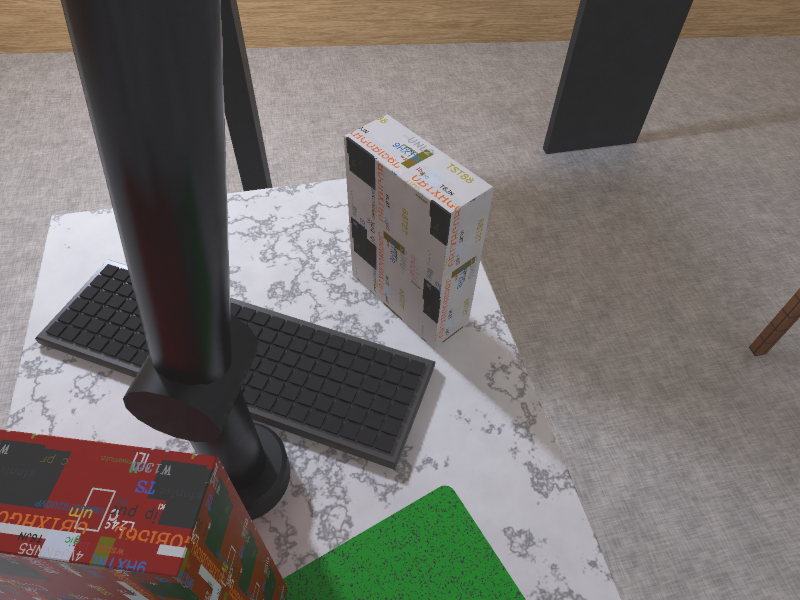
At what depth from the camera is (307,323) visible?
67.9cm

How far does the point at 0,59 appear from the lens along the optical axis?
2.502 m

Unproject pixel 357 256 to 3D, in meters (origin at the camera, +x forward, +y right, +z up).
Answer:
(0.703, -0.051, 0.052)

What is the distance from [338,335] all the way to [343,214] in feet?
0.710

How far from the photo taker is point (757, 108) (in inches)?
94.16

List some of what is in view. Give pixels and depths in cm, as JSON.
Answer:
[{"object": "box", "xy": [415, 227], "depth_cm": 56.6}]

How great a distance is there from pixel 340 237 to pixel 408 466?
1.092 ft

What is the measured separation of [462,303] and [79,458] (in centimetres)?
43.1

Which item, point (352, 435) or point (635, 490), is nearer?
point (352, 435)

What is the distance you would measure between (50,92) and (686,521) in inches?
104.84

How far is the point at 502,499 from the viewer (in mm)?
569

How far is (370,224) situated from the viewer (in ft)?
2.081

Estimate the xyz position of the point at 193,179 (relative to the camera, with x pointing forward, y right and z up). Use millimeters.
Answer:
(249, -88, 51)

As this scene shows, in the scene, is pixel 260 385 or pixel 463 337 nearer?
pixel 260 385

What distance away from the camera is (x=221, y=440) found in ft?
1.500

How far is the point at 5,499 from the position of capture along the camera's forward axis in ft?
0.926

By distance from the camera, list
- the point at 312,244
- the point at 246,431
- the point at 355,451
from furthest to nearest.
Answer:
the point at 312,244
the point at 355,451
the point at 246,431

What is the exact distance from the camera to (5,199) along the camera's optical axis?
195.8 cm
